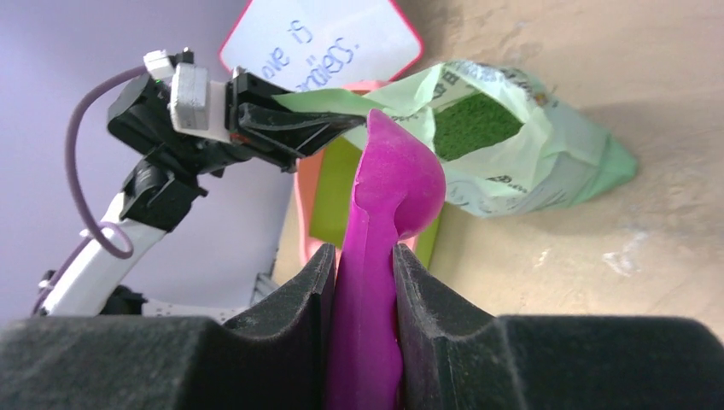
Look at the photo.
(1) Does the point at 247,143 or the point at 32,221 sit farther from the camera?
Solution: the point at 32,221
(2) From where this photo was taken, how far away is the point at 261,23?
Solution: 29.5 inches
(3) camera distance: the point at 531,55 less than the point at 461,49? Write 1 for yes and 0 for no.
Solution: 1
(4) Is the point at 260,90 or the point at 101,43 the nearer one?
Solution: the point at 260,90
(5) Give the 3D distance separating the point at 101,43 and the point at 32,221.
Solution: 14.6 inches
